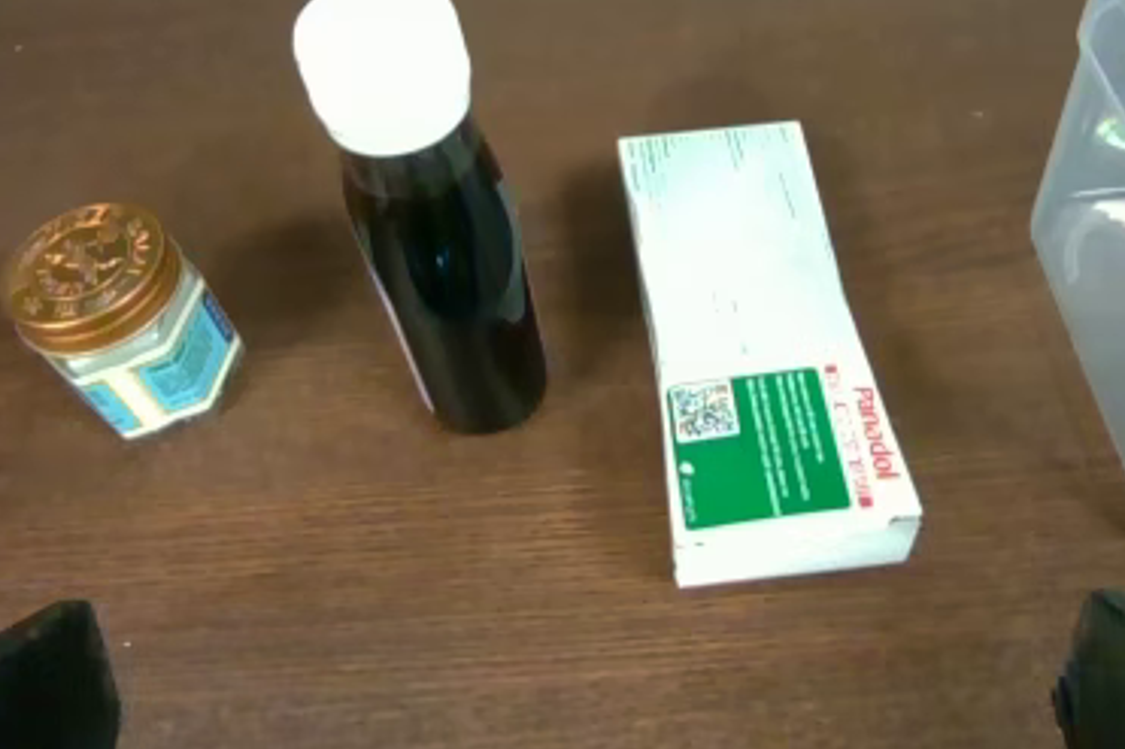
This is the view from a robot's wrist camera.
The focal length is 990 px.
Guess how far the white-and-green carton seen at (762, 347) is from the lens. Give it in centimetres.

approx. 22.3 cm

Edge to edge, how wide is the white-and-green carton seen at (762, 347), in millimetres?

approx. 46 mm

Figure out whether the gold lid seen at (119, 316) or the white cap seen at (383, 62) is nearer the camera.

the white cap

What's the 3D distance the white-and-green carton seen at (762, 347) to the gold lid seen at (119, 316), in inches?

approx. 5.8 in

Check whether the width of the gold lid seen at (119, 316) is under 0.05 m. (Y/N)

Y

